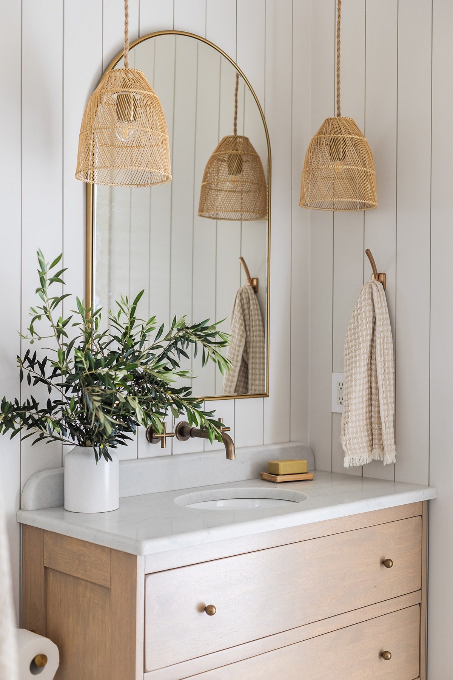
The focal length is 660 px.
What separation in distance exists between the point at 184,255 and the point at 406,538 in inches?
38.9

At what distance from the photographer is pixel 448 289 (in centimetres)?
183

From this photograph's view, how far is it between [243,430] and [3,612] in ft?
5.64

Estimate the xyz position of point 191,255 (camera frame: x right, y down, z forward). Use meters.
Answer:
(-0.10, -0.24, 1.90)

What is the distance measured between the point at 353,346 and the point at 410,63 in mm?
844

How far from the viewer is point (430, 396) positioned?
1876 millimetres

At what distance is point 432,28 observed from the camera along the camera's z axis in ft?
6.19

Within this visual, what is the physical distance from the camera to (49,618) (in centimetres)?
148

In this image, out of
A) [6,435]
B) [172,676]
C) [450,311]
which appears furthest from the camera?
[450,311]

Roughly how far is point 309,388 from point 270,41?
44.7 inches

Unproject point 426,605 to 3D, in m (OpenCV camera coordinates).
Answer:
(0.56, 0.75, 1.87)

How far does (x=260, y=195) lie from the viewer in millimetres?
2084

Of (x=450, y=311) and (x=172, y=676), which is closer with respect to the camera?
(x=172, y=676)

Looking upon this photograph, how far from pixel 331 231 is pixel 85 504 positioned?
1.19 metres

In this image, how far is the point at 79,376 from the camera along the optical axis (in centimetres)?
140

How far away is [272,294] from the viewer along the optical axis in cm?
213

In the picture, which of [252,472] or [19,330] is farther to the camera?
[252,472]

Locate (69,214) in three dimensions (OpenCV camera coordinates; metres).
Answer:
(-0.39, -0.31, 1.66)

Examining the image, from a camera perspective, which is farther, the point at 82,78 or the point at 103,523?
the point at 82,78

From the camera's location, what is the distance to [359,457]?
6.34 ft

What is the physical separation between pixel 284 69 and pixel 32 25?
892mm

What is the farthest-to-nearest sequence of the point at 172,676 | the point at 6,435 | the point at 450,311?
the point at 450,311 → the point at 6,435 → the point at 172,676

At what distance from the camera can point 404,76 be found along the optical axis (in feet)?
6.42
